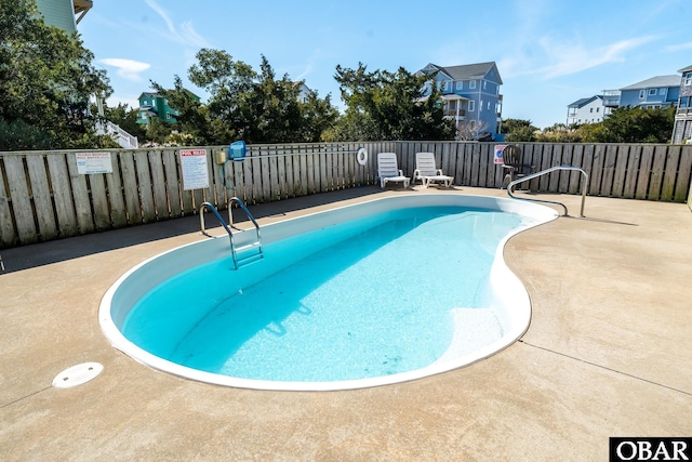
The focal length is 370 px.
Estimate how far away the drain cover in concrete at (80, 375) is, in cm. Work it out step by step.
Edges: (52, 385), (103, 365)
Physical size: about 30.9 cm
Size in pixels = sqrt((103 - 52)^2 + (385 - 365)^2) = 55 px
Depth = focal length * physical size / size in pixels = 370 * 30.9 / 55 = 207.9 cm
